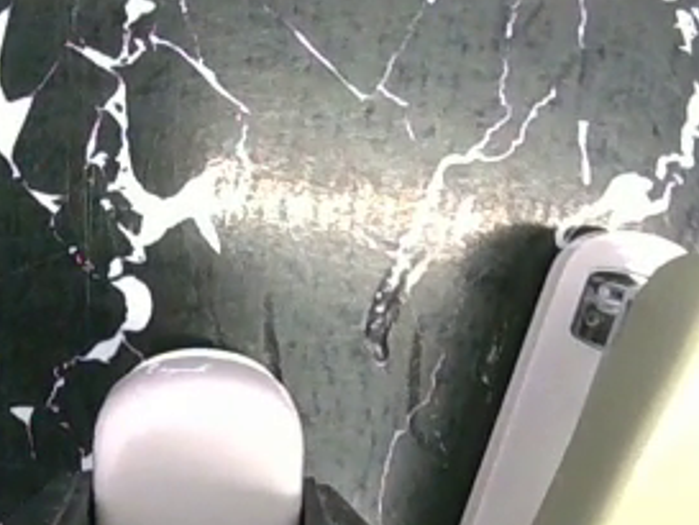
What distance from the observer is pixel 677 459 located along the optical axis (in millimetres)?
149

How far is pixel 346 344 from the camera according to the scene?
18.8 cm

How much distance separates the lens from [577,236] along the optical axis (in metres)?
0.20

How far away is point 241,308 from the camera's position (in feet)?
0.60

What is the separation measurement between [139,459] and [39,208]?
0.07 meters

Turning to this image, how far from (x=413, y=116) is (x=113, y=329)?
0.07 metres

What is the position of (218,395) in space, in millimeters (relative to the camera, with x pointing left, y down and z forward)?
(16, 17, 125)

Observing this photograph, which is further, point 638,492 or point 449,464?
point 449,464

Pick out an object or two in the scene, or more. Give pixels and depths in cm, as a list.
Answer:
- stapler (656, 485): 15.0 cm

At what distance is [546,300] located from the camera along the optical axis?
0.19 metres

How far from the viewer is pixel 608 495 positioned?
5.94 inches

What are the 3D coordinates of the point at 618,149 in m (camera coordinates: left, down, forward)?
(-0.049, -0.020, 0.195)

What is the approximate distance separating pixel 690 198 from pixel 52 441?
0.13m

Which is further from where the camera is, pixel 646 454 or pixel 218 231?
pixel 218 231

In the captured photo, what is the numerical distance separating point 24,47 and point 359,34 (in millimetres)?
58

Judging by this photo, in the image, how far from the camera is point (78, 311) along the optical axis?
0.579ft

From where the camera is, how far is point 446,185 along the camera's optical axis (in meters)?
0.19

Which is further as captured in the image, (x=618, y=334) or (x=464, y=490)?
(x=464, y=490)
